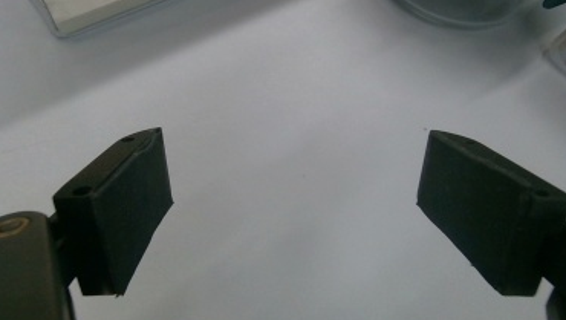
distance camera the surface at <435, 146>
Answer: 9.9 cm
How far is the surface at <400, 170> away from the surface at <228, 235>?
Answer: 10.4 cm
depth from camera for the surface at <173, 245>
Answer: 16.7 cm
